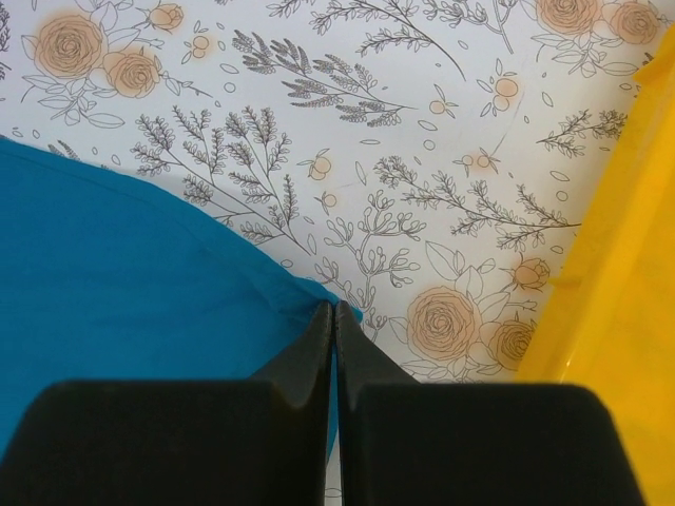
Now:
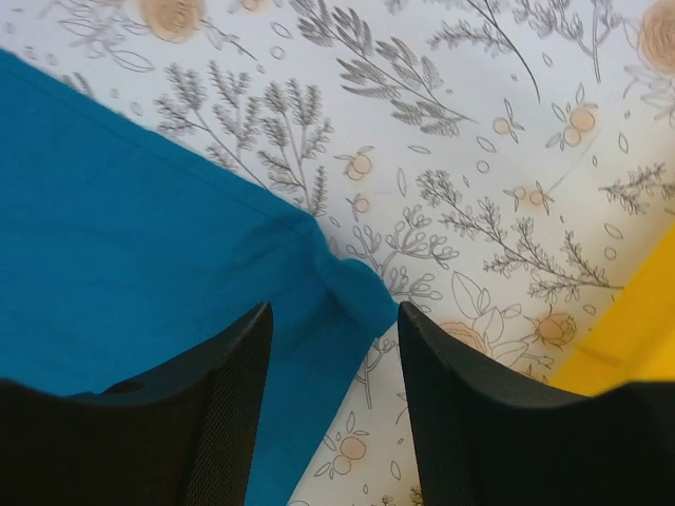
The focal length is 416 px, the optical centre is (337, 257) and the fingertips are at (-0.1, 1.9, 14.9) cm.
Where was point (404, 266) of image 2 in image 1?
[379, 246]
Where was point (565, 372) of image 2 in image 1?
[549, 311]
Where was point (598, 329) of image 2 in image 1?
[568, 264]
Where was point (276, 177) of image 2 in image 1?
[249, 192]
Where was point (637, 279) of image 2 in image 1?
[591, 214]
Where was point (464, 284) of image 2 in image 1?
[437, 250]
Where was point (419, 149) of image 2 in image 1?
[369, 141]
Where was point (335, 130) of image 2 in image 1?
[293, 141]
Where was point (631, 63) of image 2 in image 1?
[535, 32]
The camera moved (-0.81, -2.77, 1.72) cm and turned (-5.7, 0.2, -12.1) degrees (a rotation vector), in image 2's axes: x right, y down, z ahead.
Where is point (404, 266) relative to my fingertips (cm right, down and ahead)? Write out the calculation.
Match in image 1: (379, 246)
Lens distortion: small
With the camera's turn undone = (379, 246) rotated by (5.7, -0.2, 12.1) degrees = (384, 214)
Shift in y = 214 - 266 = -52 px
Pixels from centre = 214 - 257 = -43 px
Depth = (focal length * move down - pixels from centre * move ahead) / shift = (416 * (-2.77) - (-43) * 1.72) / (-52) = (-1152.32 - (-73.96)) / (-52) = -1078.36 / (-52) = 20.7 cm
Right of the camera = (x - centre x) * depth / focal length = (404 - 337) * 20.7 / 416 = 3.3 cm
Down from the camera = (y - centre y) * depth / focal length = (266 - 257) * 20.7 / 416 = 0.4 cm
From the fingertips = (right, down, depth) - fingertips = (3.3, 0.4, 20.7) - (-0.1, 1.9, 14.9) = (3.4, -1.5, 5.8) cm
If I closed now, would that point be between the fingertips? no
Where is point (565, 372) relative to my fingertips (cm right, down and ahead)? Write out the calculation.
Match in image 1: (549, 311)
Lens distortion: small
With the camera's turn undone = (549, 311) rotated by (5.7, -0.2, 12.1) degrees = (533, 312)
Shift in y = 312 - 372 = -60 px
Pixels from centre = 312 - 257 = 55 px
Depth = (focal length * move down - pixels from centre * move ahead) / shift = (416 * (-2.77) - 55 * 1.72) / (-60) = (-1152.32 - 94.6) / (-60) = -1246.92 / (-60) = 20.8 cm
Right of the camera: about 11.6 cm
Down from the camera: about 5.8 cm
From the fingertips = (right, down, depth) - fingertips = (11.6, 5.8, 20.8) - (-0.1, 1.9, 14.9) = (11.7, 3.9, 5.9) cm
If I closed now, would that point be between the fingertips? no
